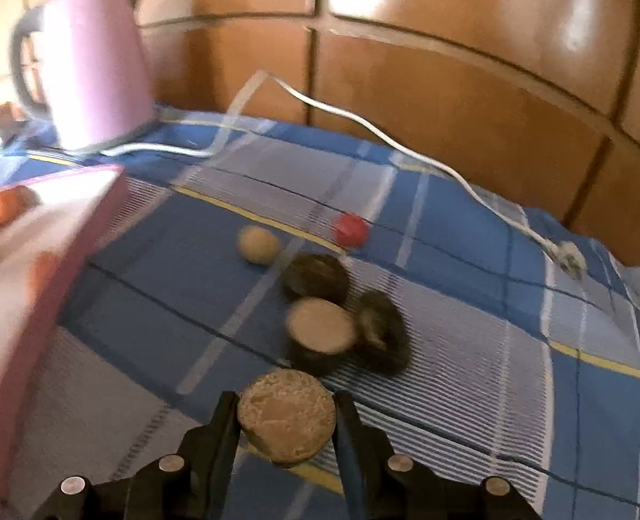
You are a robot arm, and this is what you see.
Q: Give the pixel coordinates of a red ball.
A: (x=351, y=230)
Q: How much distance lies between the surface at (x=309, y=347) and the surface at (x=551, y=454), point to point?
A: ~0.173 metres
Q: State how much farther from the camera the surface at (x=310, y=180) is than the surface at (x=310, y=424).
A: ~0.223 metres
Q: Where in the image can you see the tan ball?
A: (x=258, y=243)
